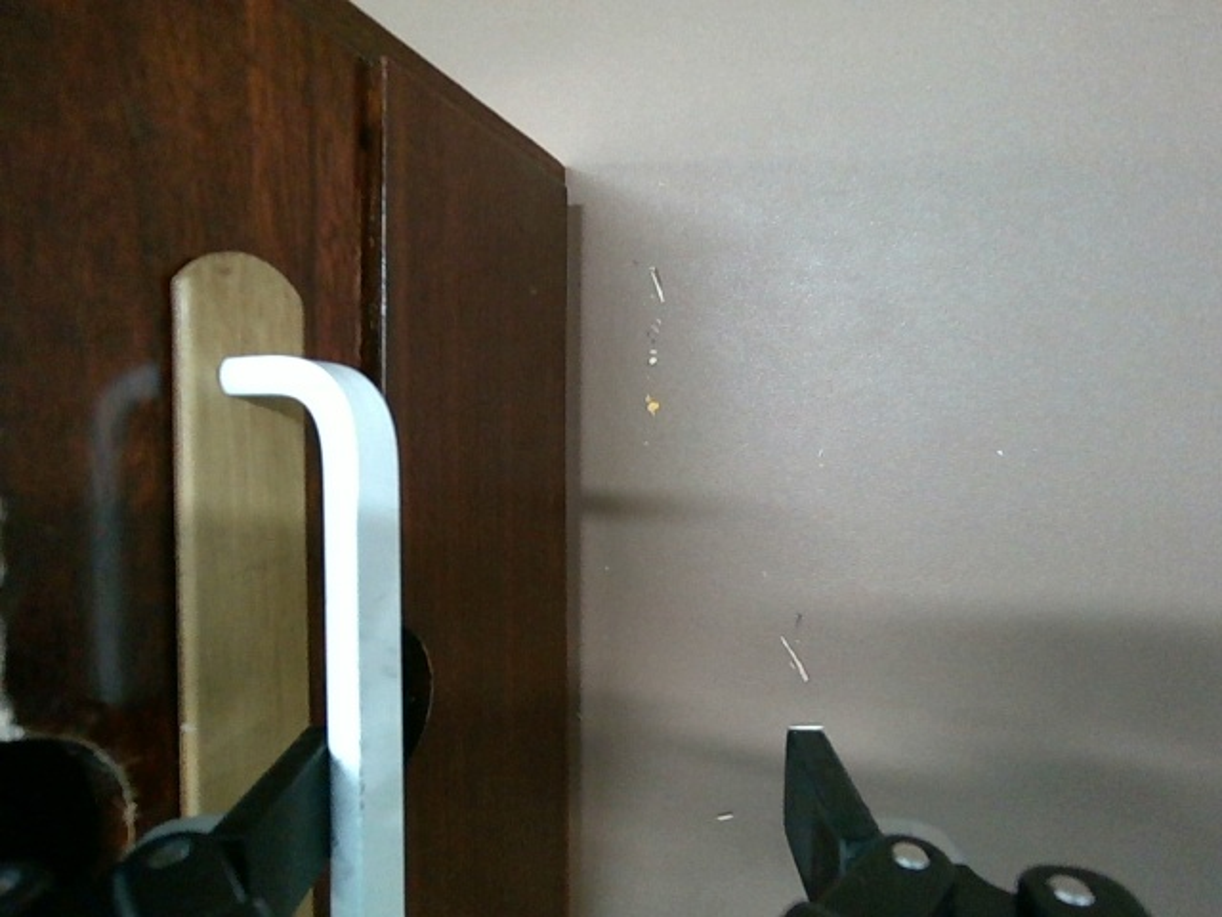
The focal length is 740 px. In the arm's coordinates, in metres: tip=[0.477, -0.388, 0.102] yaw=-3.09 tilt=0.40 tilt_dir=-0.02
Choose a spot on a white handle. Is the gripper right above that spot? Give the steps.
White handle: at (340, 400)
Spot straight below the gripper: (711, 619)
Error right in the picture ≈ -0.026 m
Error up in the picture ≈ 0.076 m
Picture right, in the arm's axes = (cos(yaw), sin(yaw)) = (cos(-3.09), sin(-3.09)) = (-0.999, -0.052)
Picture up, in the arm's axes = (-sin(yaw), cos(yaw)) = (0.052, -0.999)
Move = error right × picture right + error up × picture up = -0.026 × (-0.999, -0.052) + 0.076 × (0.052, -0.999) = (0.030, -0.075) m
New position = tip + move = (0.477, -0.388) + (0.030, -0.075) = (0.507, -0.463) m
Length of the move = √(0.030² + (-0.075)²) = 0.081 m
Lined up (within 0.02 m)? 0.081 ≥ 0.02, so no
